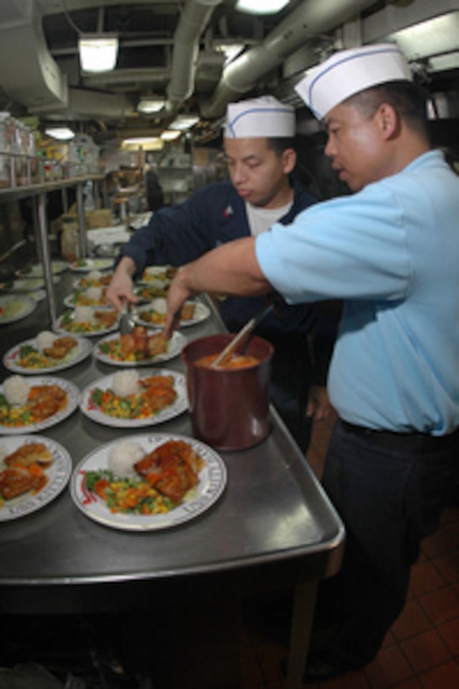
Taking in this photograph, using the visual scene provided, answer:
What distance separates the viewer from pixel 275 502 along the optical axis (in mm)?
1348

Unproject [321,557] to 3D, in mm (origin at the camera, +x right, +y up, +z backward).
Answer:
(226, -524, -1170)

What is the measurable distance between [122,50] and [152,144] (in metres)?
9.92

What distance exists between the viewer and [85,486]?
135cm

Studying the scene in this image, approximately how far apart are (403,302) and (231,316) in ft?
4.66

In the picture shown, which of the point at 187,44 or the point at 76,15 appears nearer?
the point at 187,44

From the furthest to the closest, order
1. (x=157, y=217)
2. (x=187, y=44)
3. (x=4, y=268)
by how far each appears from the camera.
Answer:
(x=187, y=44) > (x=4, y=268) > (x=157, y=217)

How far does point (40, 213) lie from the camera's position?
2.60 meters

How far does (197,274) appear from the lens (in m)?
1.40

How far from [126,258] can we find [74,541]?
1.49 meters

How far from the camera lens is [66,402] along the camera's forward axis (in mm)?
1862

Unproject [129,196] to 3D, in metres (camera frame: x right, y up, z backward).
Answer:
(-1.97, 2.91, -9.32)

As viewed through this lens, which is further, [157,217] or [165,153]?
[165,153]

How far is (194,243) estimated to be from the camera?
2.80 m

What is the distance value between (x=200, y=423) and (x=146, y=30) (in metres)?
7.95

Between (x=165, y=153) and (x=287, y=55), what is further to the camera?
(x=165, y=153)

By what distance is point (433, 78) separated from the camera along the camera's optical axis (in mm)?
3508

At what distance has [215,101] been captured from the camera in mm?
9492

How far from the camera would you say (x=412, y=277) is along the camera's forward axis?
1234 millimetres

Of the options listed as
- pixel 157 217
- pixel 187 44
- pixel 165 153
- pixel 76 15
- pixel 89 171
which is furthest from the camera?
pixel 165 153

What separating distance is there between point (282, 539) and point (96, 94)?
11036 mm

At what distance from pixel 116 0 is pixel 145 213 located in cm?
337

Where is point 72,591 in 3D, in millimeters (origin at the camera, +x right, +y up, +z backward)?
(-358, -563, -1085)
